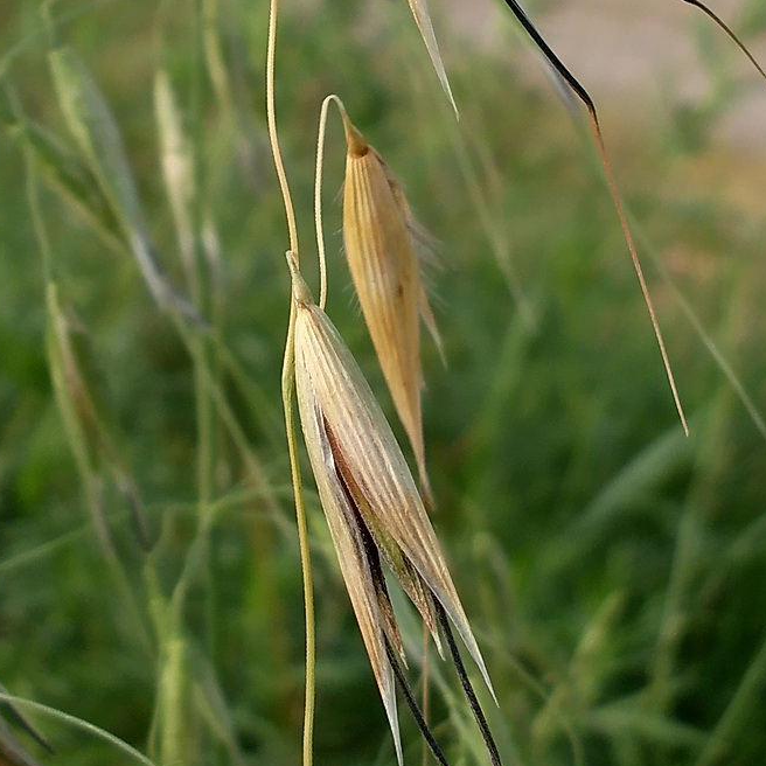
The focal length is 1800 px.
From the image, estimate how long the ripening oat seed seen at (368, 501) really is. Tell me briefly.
It's about 0.026 m long.
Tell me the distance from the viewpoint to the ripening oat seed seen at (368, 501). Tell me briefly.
Roughly 0.092 m from the viewpoint.
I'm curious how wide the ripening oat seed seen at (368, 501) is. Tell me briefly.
Probably around 0.005 m.
